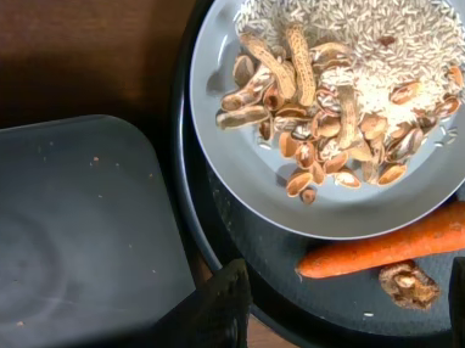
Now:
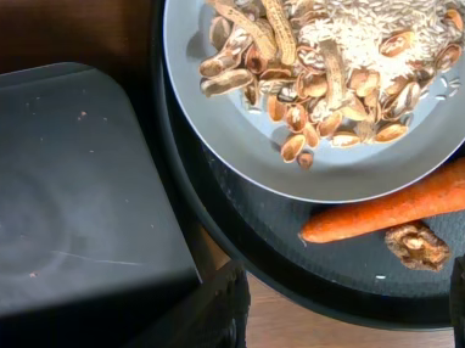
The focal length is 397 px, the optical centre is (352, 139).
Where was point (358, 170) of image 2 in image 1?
[358, 209]
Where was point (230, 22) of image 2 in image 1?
[255, 62]
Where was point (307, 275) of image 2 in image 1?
[298, 311]
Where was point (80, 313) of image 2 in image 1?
out of view
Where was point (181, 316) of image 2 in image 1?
on the gripper
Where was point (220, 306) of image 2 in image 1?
on the gripper
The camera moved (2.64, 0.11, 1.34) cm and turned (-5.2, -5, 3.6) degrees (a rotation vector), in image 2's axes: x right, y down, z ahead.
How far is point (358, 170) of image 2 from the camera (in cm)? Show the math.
Same point in image 1: (358, 209)
Lens distortion: small
Corrected for the turn = (358, 209) rotated by (5.2, 5, -3.6) degrees = (396, 171)
Parallax in x = 396 − 358 = 38 px
Pixels from centre = 396 − 352 = 44 px
Depth = (focal length × move right − pixels from centre × move ahead) ÷ parallax = (397 × 2.64 − 44 × 1.34) ÷ 38 = (1048.08 − 58.96) ÷ 38 = 989.12 ÷ 38 = 26.0 cm
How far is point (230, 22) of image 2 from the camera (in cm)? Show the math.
Same point in image 1: (255, 62)
Lens distortion: small
Corrected for the turn = (255, 62) rotated by (5.2, 5, -3.6) degrees = (284, 31)
Parallax in x = 284 − 230 = 54 px
Pixels from centre = 284 − 352 = -68 px
Depth = (focal length × move right − pixels from centre × move ahead) ÷ parallax = (397 × 2.64 − (-68) × 1.34) ÷ 54 = (1048.08 − (-91.12)) ÷ 54 = 1139.2 ÷ 54 = 21.1 cm
